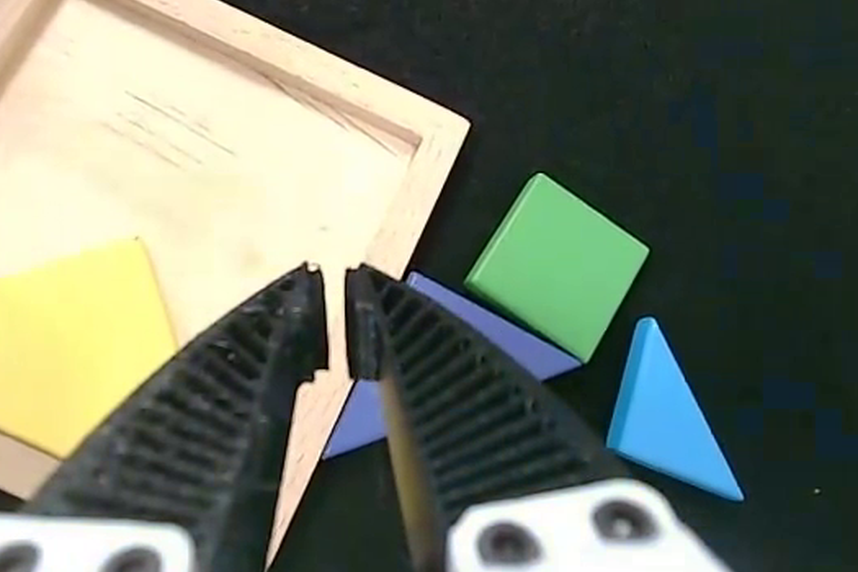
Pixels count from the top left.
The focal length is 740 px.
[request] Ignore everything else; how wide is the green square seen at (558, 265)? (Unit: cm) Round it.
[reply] 4 centimetres
